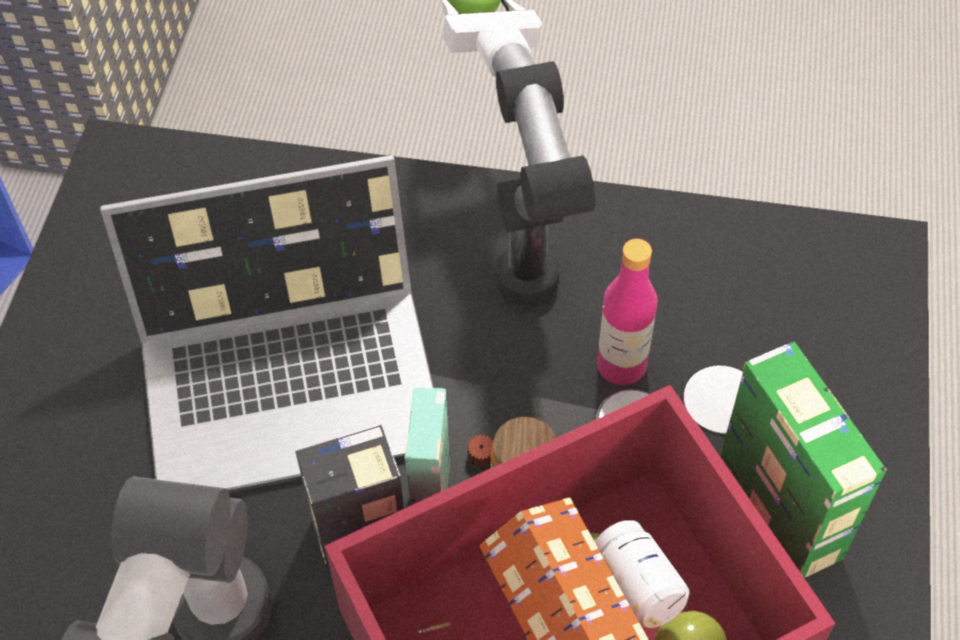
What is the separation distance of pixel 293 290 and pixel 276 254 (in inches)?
2.38

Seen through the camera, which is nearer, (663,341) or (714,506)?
(714,506)

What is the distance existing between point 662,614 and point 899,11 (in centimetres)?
215.0

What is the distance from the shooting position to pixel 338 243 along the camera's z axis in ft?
5.565

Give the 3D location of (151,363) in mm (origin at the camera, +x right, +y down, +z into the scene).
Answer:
(-396, 52, 1717)

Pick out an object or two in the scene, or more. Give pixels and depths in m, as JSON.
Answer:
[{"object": "gear", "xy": [480, 451], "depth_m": 1.635}, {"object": "coaster", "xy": [712, 397], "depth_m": 1.692}]

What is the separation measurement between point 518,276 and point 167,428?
18.04 inches

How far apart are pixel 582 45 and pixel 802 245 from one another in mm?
1415

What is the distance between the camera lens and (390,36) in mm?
3149

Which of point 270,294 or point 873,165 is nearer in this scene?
point 270,294

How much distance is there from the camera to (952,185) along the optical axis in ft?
9.511

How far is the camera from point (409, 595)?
155.8 cm

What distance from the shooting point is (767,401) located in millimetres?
1457

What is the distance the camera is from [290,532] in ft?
5.268

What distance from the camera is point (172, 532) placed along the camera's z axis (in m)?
1.285

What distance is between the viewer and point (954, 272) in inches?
109.41

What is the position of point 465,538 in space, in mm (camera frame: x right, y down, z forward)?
(-16, 235, 1530)
